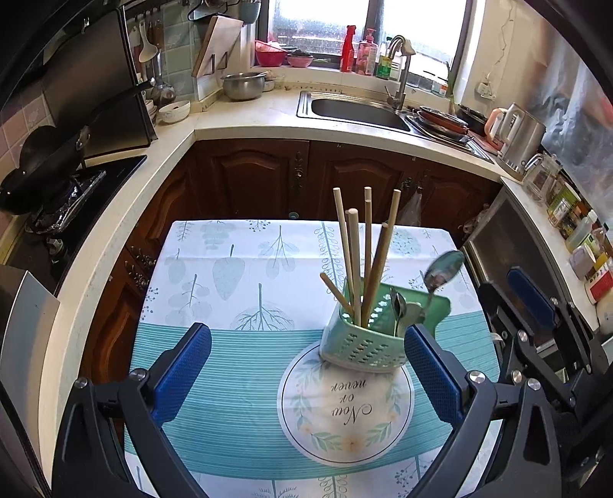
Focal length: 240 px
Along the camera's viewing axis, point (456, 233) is 0.869 m out.
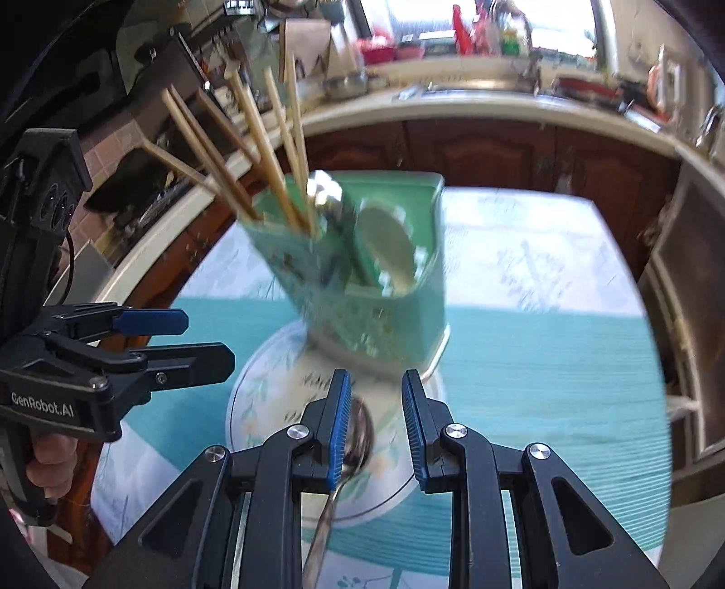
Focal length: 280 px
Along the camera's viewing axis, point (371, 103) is 0.632 m out.
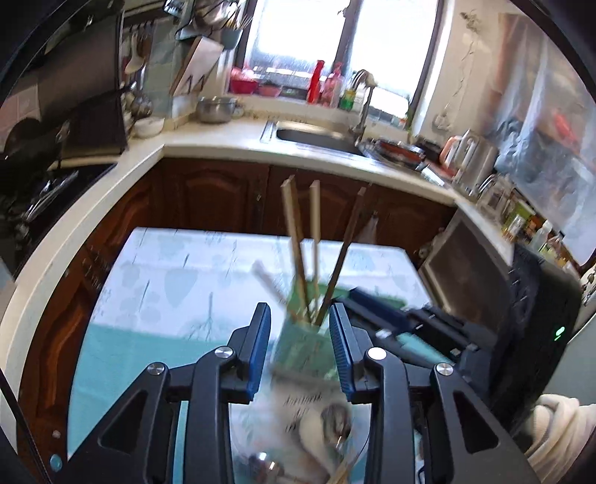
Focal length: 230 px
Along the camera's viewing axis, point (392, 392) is 0.057 m out.
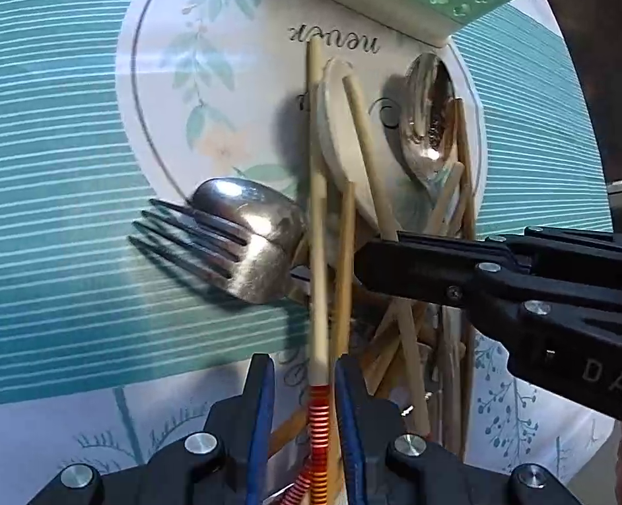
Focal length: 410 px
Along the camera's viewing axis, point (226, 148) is 0.147 m out.
